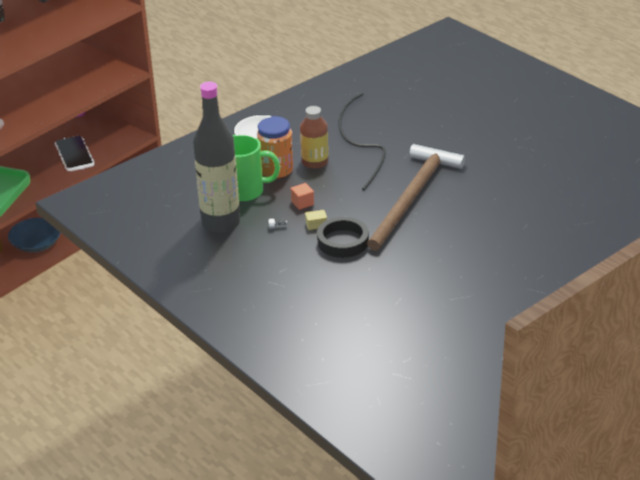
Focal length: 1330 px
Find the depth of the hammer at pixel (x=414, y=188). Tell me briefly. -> 2.62 metres from the camera.
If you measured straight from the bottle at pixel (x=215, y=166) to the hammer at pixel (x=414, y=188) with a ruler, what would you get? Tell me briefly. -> About 0.41 metres.
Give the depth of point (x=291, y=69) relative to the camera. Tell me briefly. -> Looks like 4.39 metres.
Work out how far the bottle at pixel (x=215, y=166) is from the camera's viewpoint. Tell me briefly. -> 2.47 metres.
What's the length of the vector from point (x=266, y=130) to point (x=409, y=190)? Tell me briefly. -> roughly 0.31 metres
